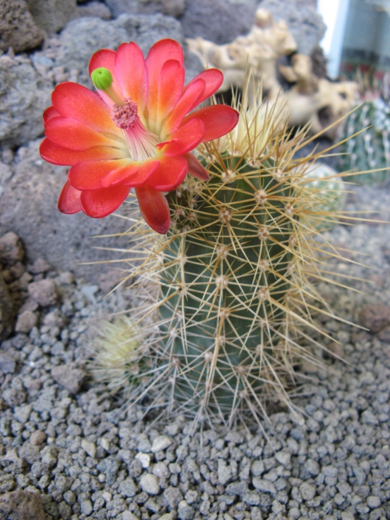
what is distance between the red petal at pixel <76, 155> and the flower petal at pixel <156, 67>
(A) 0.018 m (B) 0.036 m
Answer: B
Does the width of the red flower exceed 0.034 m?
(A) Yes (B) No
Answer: A
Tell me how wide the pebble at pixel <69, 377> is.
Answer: 0.010 m
